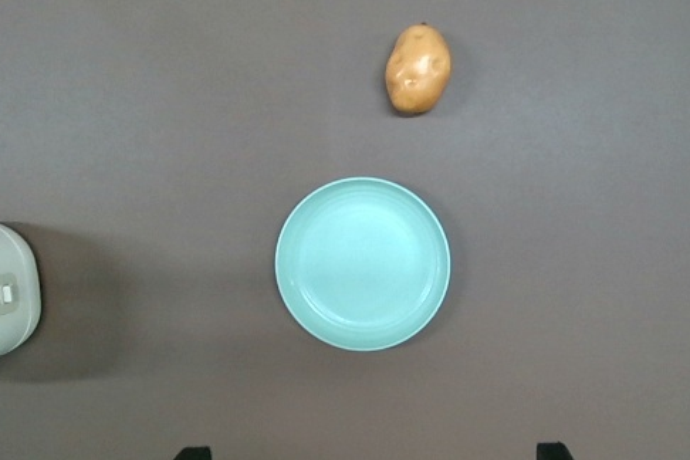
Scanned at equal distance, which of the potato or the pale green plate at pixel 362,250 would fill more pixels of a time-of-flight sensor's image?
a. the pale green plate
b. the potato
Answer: a. the pale green plate
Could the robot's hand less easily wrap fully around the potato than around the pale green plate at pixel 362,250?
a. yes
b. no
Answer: b. no
